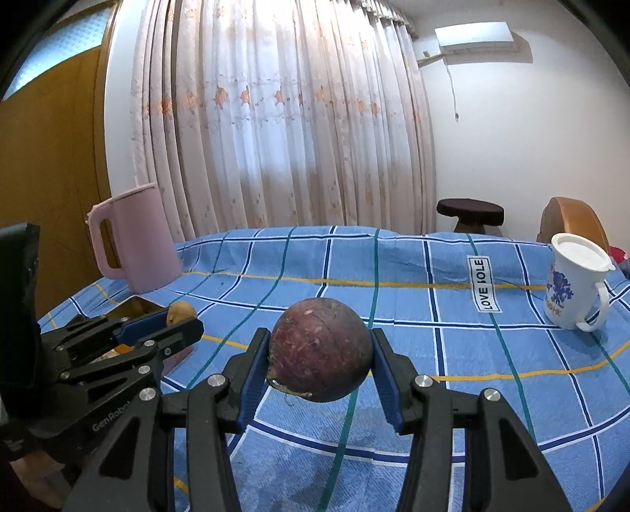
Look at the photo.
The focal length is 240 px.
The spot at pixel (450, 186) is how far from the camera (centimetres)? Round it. 208
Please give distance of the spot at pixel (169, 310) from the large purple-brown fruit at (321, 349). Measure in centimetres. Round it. 13
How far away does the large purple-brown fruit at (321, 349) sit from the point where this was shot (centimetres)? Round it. 9
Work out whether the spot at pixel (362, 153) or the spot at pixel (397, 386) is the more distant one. spot at pixel (362, 153)
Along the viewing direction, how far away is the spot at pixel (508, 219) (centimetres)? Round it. 175
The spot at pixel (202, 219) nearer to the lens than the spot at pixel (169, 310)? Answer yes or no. No.
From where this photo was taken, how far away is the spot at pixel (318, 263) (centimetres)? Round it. 38
